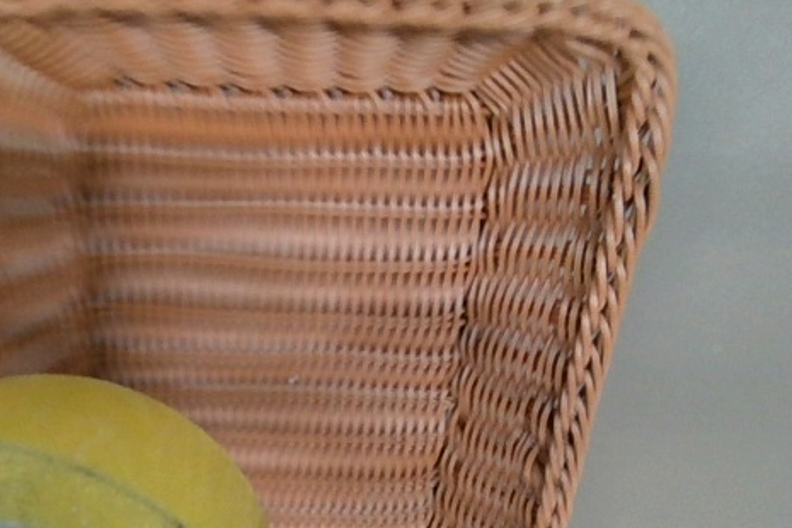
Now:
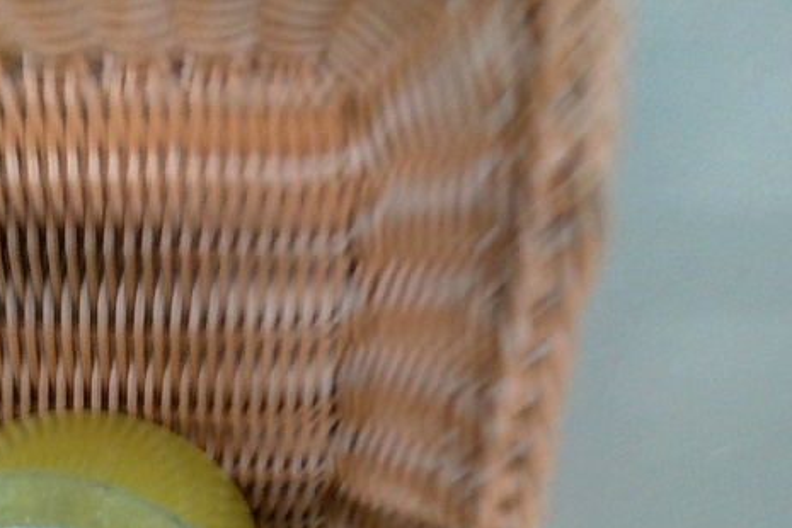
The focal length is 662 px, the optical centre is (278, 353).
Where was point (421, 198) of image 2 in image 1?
[538, 181]
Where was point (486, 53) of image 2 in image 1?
[589, 102]
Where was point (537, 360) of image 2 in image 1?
[609, 277]
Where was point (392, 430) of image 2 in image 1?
[509, 324]
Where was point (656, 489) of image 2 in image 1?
[670, 375]
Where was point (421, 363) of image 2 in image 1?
[533, 282]
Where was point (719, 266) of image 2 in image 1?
[720, 225]
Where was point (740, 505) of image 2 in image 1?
[726, 387]
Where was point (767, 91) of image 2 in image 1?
[758, 109]
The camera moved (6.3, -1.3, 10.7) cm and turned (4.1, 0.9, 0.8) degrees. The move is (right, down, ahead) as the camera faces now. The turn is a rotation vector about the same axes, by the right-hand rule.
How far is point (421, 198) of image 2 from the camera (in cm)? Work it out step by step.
In image 1: (538, 181)
Lens distortion: small
Without the rotation = (538, 181) rotated by (-4.1, -0.9, -0.8) degrees = (520, 228)
Parallax in x = 520 - 421 = 99 px
Pixels from centre = 520 - 278 = 242 px
Depth = (focal length * move right - pixels from centre * move ahead) / parallax = (662 * 6.3 - 242 * 10.7) / 99 = (4170.6 - 2589.4) / 99 = 1581.2 / 99 = 16.0 cm
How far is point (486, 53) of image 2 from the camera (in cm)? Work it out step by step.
In image 1: (589, 102)
Lens distortion: small
Without the rotation = (589, 102) rotated by (-4.1, -0.9, -0.8) degrees = (566, 152)
Parallax in y = 152 - 53 = 99 px
Pixels from centre = 152 - 353 = -201 px
Depth = (focal length * move down - pixels from centre * move ahead) / parallax = (662 * (-1.3) - (-201) * 10.7) / 99 = (-860.6 - (-2150.7)) / 99 = 1290.1 / 99 = 13.0 cm
